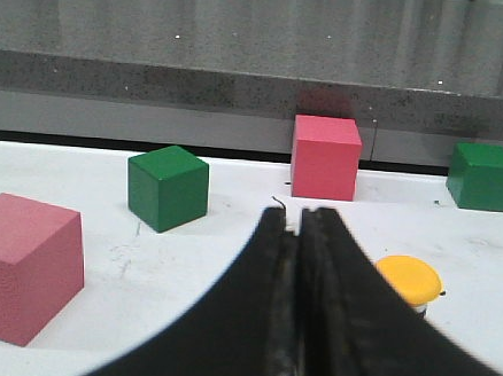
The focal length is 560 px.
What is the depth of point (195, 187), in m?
0.463
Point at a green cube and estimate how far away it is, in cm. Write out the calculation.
Position in the image: (165, 179)
Edges: (168, 147), (168, 228)
Size in pixels = 228 − 147 = 81 px
Physical size ≈ 6.9 cm
Distance = focal length × physical size ÷ size in pixels = 560 × 6.9 ÷ 81 = 47.7 cm
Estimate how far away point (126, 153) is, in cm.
57.4
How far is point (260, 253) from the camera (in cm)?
9.8
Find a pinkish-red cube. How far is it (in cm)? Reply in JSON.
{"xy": [10, 259], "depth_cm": 31.4}
